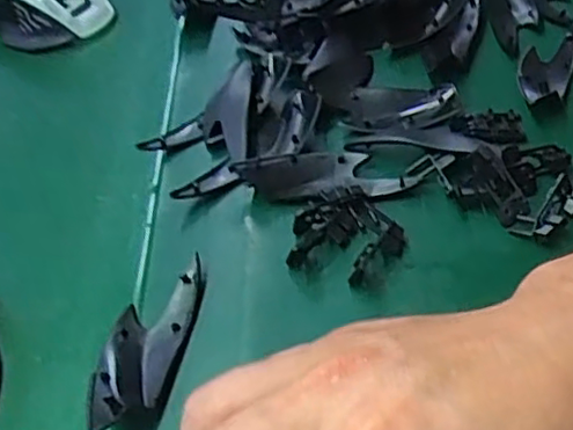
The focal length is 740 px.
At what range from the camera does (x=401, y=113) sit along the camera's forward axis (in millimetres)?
452

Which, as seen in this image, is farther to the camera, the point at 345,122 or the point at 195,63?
the point at 195,63

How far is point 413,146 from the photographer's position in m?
0.414

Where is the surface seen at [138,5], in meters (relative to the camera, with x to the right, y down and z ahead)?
(-0.101, -0.150, 0.593)

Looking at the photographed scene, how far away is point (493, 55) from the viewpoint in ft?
1.598

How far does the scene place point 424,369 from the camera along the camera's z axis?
7.81 inches

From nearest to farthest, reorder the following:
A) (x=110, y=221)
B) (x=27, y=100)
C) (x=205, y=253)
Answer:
(x=205, y=253)
(x=110, y=221)
(x=27, y=100)

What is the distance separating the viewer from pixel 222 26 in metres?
0.517

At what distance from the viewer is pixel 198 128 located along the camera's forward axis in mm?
464

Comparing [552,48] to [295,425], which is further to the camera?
[552,48]

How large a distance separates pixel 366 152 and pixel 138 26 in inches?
8.98

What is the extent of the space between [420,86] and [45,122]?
0.235m

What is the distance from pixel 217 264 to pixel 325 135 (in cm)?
11.4

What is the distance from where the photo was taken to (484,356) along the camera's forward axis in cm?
20.5

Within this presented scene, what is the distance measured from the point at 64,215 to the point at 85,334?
9.6 centimetres

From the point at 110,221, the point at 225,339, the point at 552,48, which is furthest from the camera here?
the point at 552,48

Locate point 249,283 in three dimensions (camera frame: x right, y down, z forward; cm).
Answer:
(-1.7, 3.4, 38.2)

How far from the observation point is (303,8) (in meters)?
0.504

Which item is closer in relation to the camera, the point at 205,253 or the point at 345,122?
the point at 205,253

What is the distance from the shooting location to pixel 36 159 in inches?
19.61

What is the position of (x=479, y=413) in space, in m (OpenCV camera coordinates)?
(0.051, 0.052, 0.188)

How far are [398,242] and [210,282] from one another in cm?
9.5

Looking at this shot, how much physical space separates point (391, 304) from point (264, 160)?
11.3 cm
